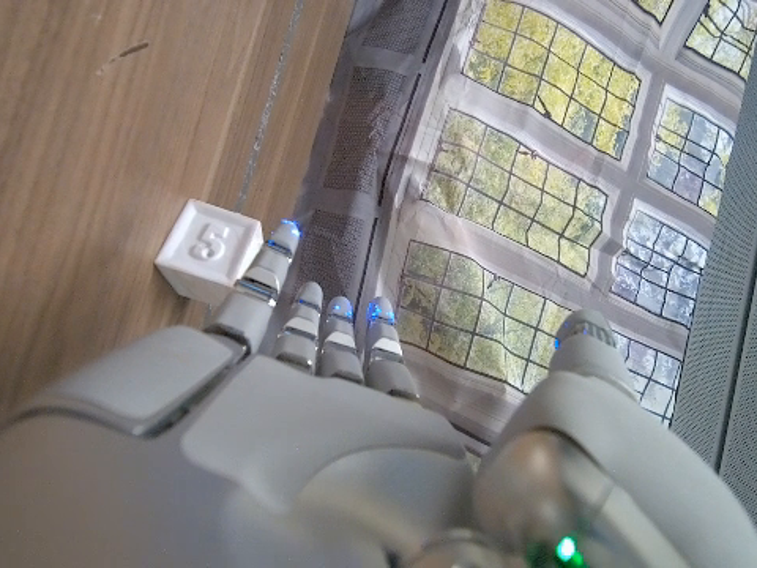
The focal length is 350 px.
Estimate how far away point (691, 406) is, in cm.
129.2
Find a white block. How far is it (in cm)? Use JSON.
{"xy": [212, 245], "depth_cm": 25.0}
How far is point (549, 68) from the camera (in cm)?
63.6
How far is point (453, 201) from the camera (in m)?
0.589
